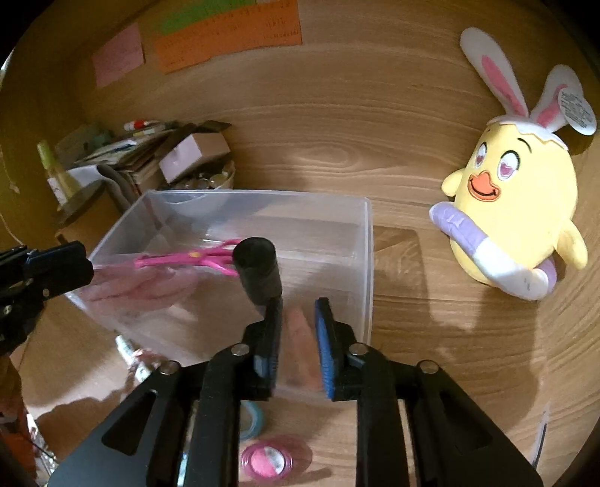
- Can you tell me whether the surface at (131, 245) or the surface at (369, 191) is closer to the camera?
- The surface at (131, 245) sits closer.
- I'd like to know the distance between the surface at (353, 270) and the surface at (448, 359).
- 12.9 centimeters
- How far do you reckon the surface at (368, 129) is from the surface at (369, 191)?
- Roughly 8.9 centimeters in a straight line.
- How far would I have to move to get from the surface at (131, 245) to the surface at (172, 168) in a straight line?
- ~11.0 centimeters
